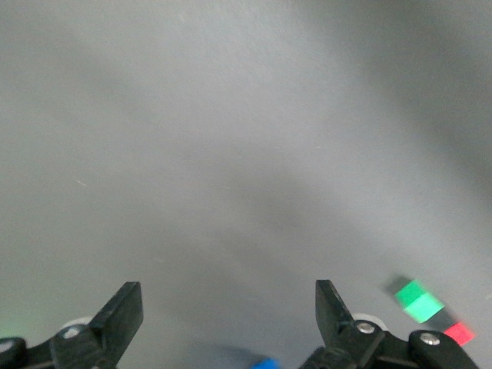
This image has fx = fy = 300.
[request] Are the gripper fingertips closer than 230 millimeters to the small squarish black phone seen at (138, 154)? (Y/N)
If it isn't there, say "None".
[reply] None
